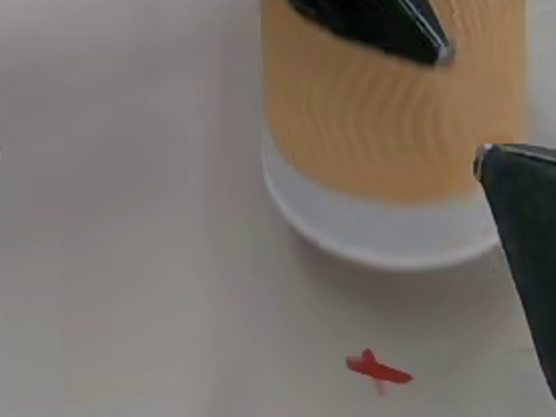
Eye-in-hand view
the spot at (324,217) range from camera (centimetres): 21.7
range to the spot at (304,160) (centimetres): 21.0
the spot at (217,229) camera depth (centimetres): 25.3
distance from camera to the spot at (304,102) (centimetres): 19.6
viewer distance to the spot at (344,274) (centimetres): 24.3
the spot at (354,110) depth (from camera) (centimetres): 18.8
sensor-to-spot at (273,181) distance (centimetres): 22.7
